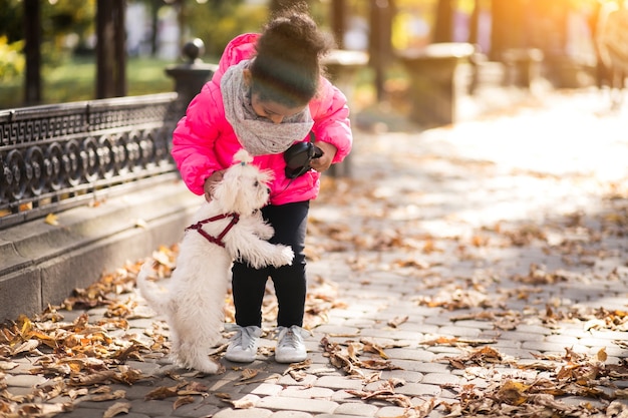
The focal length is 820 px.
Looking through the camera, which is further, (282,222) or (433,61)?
(433,61)

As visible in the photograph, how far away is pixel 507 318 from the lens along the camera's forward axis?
5320mm

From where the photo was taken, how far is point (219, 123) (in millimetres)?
4090

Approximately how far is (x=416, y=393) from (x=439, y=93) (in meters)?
14.7

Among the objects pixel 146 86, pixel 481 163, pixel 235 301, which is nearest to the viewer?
pixel 235 301

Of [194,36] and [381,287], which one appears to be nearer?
[381,287]

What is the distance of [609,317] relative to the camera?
527 centimetres

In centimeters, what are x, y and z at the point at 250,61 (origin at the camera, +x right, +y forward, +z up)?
(-31, 398, 71)

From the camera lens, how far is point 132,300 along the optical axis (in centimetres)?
554

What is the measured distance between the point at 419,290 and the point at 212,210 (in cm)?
247

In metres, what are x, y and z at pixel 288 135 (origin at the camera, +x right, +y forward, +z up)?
(-0.12, 3.99, 0.35)

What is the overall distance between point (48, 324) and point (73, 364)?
810 millimetres

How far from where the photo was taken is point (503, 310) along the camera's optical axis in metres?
5.56

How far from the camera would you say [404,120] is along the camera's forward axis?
18.6 metres

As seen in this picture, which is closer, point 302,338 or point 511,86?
point 302,338

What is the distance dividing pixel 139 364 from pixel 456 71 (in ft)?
46.7

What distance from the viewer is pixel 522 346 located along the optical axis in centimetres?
476

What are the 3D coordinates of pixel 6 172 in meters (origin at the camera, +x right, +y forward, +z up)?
(-1.89, 5.07, 0.22)

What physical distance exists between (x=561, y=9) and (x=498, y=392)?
35093 millimetres

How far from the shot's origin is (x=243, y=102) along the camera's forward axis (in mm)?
3914

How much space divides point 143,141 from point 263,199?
3.25m

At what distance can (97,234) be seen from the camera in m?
5.83

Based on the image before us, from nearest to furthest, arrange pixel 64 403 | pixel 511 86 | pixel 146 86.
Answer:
pixel 64 403 → pixel 146 86 → pixel 511 86
